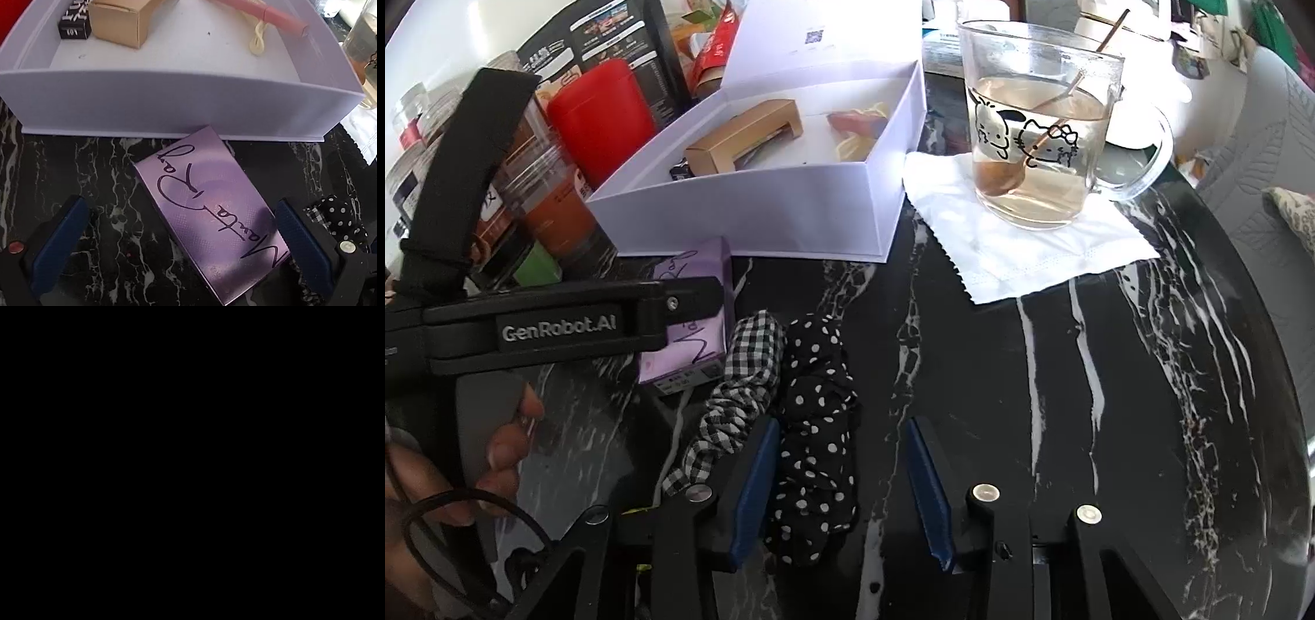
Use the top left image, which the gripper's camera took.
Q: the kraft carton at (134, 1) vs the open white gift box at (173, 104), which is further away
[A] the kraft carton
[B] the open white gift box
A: A
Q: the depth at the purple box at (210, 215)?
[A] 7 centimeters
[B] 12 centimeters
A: B
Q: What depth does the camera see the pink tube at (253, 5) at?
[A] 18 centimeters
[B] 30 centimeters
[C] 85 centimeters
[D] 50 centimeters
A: A
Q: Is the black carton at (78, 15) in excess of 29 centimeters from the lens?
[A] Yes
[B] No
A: B
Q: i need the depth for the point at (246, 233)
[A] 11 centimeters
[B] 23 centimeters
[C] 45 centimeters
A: A
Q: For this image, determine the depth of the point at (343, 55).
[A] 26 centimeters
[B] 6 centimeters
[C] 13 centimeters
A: C
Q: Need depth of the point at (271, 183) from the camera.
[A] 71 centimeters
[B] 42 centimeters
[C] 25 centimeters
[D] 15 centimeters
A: D
